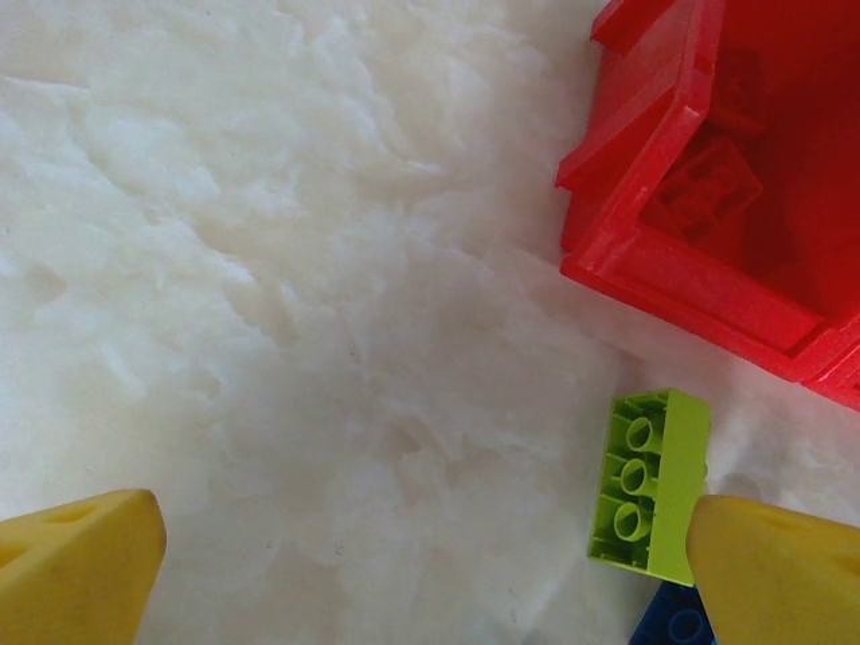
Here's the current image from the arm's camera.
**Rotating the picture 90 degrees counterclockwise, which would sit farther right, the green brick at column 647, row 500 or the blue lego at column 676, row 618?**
the blue lego

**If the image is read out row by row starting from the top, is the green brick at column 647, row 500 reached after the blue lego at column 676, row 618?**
no

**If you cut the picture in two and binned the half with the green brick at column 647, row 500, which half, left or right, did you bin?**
right

